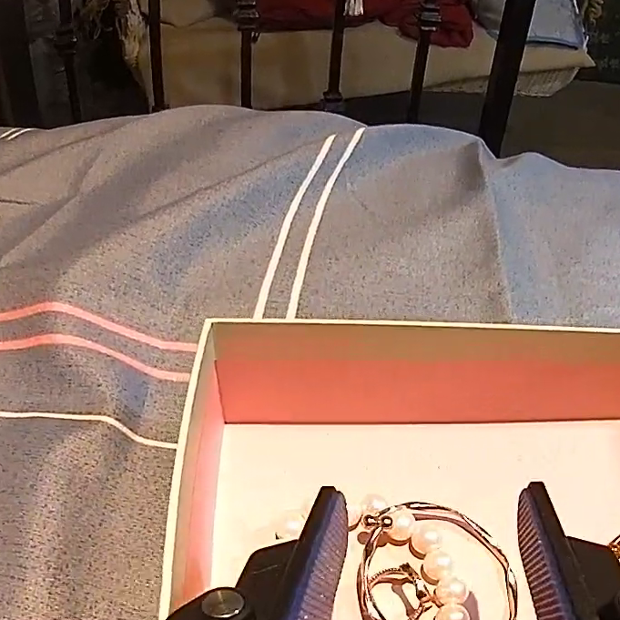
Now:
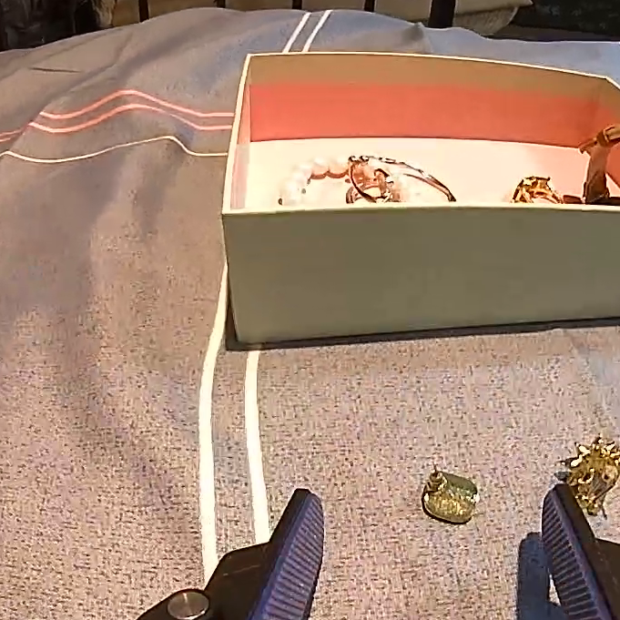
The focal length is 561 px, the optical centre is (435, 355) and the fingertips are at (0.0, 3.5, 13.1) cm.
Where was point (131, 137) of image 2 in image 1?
[59, 399]
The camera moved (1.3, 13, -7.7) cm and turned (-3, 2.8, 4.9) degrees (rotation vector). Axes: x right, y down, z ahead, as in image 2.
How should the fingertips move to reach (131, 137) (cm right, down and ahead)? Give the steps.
Same point in image 1: (59, 399)
Lens distortion: too large to triangulate
Depth ≈ 24.2 cm
Right of the camera ≈ -15.6 cm
Down from the camera ≈ -11.2 cm
From the fingertips = (right, down, depth) - fingertips = (-15.6, -11.2, 24.2) - (0.0, 3.5, 13.1) = (-15.6, -14.7, 11.1) cm
Would closing now pinch that exact spot? no
